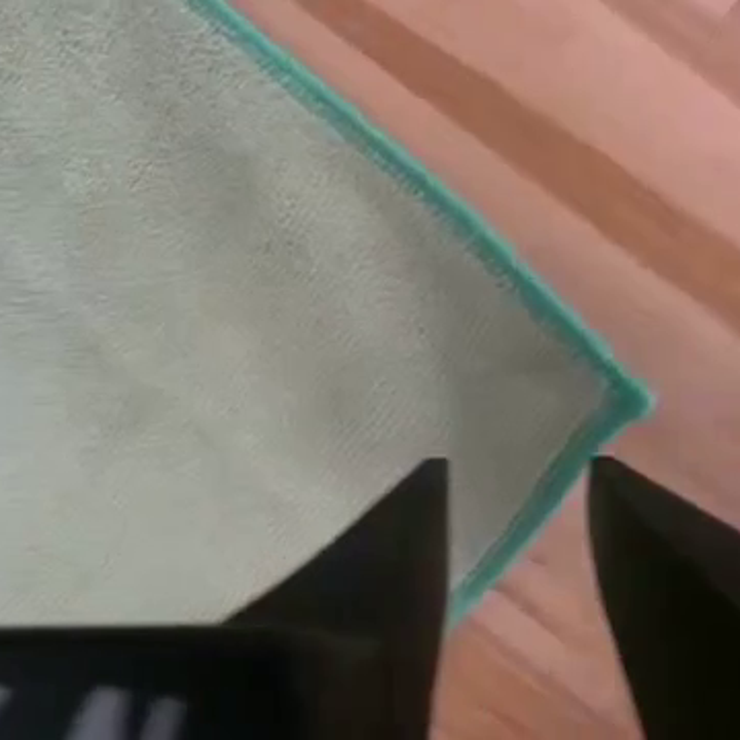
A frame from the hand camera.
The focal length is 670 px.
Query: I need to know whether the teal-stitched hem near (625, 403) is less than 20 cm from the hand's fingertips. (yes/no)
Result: yes
